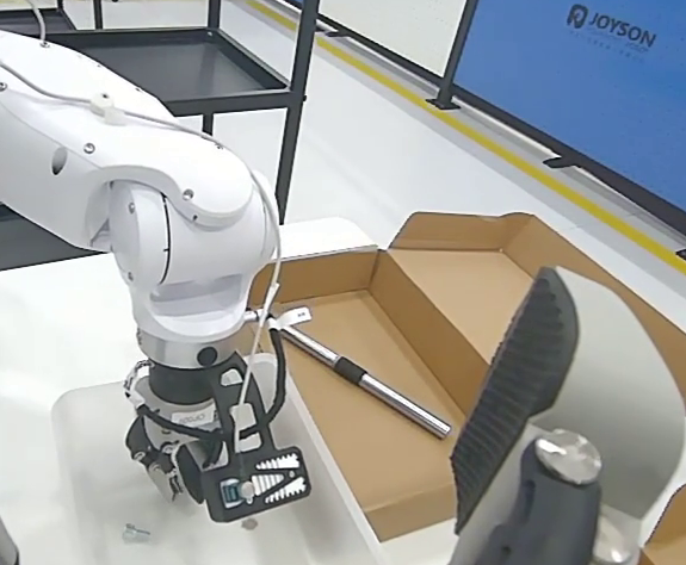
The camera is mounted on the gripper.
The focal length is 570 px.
Depth-wise, the loose bolt at 131,531 or the spot at pixel 651,93: which comes first? Return JSON.
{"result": "loose bolt at 131,531"}

Find the distance between the spot at pixel 315,454 and the camera. In metres, please. Return JSON.
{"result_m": 0.45}

whether the spot at pixel 363,140 is farther from the viewer than the spot at pixel 119,410
Return JSON.
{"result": true}

Estimate depth: the spot at pixel 432,41. In metres, please. Return JSON.
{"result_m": 2.58}

